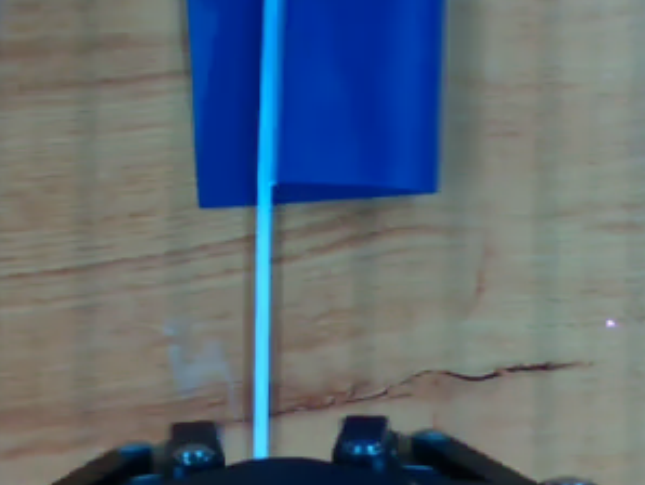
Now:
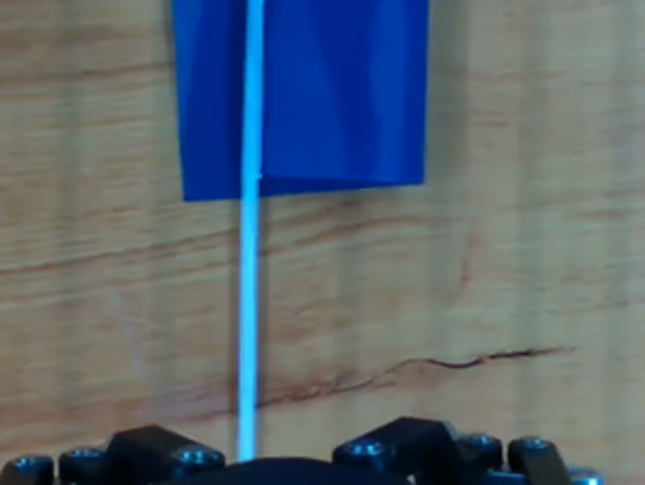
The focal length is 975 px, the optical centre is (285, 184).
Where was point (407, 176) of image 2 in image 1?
[421, 185]
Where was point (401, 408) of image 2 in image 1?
[417, 419]
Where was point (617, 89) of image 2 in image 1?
[635, 100]
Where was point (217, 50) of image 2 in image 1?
[233, 59]
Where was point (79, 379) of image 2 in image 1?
[93, 384]
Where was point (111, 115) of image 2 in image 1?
[128, 123]
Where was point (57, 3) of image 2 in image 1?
[77, 13]
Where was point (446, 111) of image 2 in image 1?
[461, 121]
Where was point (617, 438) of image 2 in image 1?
[638, 455]
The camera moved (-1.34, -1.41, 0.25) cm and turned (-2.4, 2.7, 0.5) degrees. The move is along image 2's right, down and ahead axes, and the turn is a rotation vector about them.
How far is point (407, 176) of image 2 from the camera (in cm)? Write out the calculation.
Match in image 1: (421, 185)
Lens distortion: small
Without the rotation = (421, 185) rotated by (2.4, -2.7, -0.5) degrees = (374, 143)
Shift in x = 374 - 407 = -33 px
Pixels from centre = 374 - 285 = 89 px
Depth = (focal length * move right - pixels from centre * move ahead) / shift = (975 * (-1.34) - 89 * 0.25) / (-33) = (-1306.5 - 22.25) / (-33) = -1328.75 / (-33) = 40.3 cm
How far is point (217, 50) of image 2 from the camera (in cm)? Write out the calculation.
Match in image 1: (233, 59)
Lens distortion: small
Without the rotation = (233, 59) rotated by (2.4, -2.7, -0.5) degrees = (185, 17)
Shift in y = 17 - 50 = -33 px
Pixels from centre = 17 - 184 = -167 px
Depth = (focal length * move down - pixels from centre * move ahead) / shift = (975 * (-1.41) - (-167) * 0.25) / (-33) = (-1374.75 - (-41.75)) / (-33) = -1333 / (-33) = 40.4 cm
